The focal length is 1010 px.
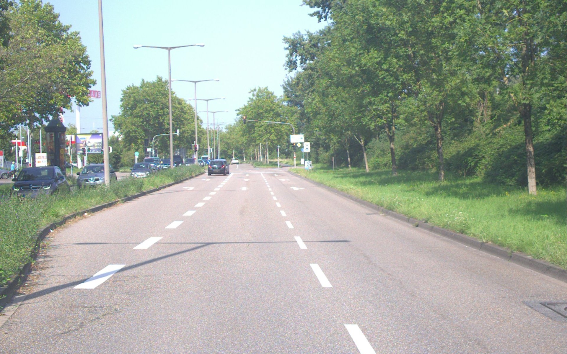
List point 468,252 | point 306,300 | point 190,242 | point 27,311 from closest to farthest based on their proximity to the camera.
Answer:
point 27,311
point 306,300
point 468,252
point 190,242

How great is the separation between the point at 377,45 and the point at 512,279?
1264 inches

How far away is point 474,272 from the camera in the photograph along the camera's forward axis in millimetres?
14410

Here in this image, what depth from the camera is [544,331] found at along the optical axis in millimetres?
9319

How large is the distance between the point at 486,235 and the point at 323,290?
738cm

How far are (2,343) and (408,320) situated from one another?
3.82 meters

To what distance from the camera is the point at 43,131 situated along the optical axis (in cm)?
7052

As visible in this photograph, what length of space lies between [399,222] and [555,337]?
18.0 meters

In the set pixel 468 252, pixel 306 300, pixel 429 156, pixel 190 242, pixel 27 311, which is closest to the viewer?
pixel 27 311

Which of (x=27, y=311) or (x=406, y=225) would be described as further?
(x=406, y=225)

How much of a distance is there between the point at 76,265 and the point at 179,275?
2.20 metres

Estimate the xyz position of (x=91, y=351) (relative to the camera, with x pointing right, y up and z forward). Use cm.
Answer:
(-155, -145, 826)

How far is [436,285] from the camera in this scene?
1263 cm

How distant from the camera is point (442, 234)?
2205 cm

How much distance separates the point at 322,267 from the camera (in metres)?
15.0

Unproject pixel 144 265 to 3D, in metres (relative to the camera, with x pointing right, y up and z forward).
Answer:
(-2.07, -1.38, 15.24)

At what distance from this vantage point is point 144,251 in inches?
695

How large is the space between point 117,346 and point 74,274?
5.75 metres

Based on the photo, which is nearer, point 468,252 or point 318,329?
point 318,329

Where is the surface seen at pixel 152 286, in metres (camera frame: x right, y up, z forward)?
(-1.63, -1.41, 12.73)

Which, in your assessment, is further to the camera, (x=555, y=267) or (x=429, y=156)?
(x=429, y=156)

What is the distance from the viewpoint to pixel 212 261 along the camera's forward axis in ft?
52.2

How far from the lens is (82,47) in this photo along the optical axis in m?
69.4
